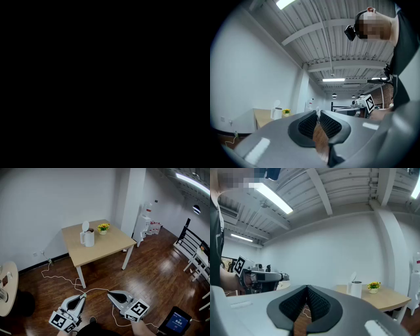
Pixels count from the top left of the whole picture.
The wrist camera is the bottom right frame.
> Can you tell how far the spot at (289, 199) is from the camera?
Roughly 136 cm.
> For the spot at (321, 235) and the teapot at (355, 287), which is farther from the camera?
The spot at (321, 235).
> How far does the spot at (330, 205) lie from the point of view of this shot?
Roughly 160 cm.
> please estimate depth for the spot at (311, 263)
Roughly 174 cm.
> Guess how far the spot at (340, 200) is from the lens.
Roughly 140 cm.
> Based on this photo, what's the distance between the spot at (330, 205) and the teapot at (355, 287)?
Roughly 201 cm.
